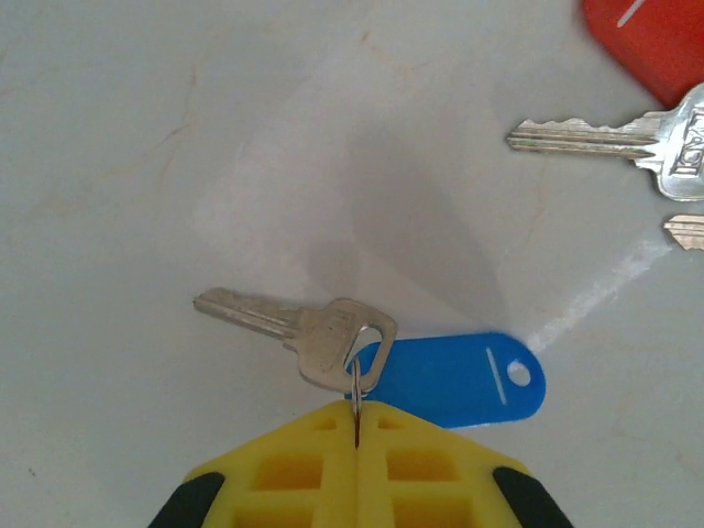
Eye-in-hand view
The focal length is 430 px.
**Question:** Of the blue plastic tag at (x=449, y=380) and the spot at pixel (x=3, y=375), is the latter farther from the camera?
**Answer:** Yep.

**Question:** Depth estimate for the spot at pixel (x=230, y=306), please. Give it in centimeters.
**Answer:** That's 11.7 cm.

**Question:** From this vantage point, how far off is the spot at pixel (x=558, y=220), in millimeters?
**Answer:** Somewhere near 103 mm.

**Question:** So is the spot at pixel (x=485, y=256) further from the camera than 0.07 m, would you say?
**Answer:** Yep.

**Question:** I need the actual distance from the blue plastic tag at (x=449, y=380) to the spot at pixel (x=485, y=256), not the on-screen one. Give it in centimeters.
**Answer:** Roughly 3.1 cm in a straight line.

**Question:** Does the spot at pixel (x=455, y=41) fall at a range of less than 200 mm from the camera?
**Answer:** Yep.

